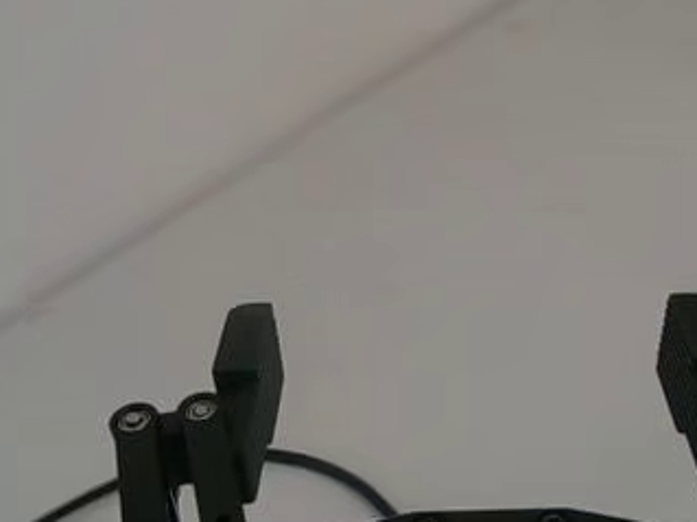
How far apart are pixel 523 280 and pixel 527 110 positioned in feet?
0.595

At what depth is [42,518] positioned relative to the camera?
15.96 inches

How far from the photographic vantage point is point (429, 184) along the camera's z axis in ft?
1.759

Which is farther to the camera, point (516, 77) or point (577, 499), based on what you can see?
point (516, 77)

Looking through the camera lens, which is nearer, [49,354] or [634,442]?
[634,442]

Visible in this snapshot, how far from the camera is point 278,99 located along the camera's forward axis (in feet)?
1.891

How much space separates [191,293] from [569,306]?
0.221m

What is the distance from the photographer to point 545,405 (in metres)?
0.367

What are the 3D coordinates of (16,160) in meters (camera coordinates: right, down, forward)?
(-0.175, -0.053, 0.478)

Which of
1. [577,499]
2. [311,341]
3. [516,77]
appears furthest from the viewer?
[516,77]

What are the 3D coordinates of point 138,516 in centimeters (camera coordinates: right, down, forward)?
(-3.2, 3.9, 13.4)

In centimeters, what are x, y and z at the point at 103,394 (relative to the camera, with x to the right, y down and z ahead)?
(-12.7, 7.0, 46.6)

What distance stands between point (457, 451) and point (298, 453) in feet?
0.237

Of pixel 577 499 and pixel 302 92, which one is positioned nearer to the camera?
pixel 577 499

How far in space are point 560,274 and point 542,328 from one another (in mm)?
42

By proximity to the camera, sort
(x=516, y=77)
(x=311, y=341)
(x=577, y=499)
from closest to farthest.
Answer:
(x=577, y=499) < (x=311, y=341) < (x=516, y=77)

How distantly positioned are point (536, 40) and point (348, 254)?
275 mm

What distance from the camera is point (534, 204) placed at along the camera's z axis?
0.492 metres

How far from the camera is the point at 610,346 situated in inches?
15.04

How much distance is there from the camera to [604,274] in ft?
1.391

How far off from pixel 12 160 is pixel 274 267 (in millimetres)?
149

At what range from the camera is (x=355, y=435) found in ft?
1.272

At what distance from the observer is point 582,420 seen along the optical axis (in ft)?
1.160
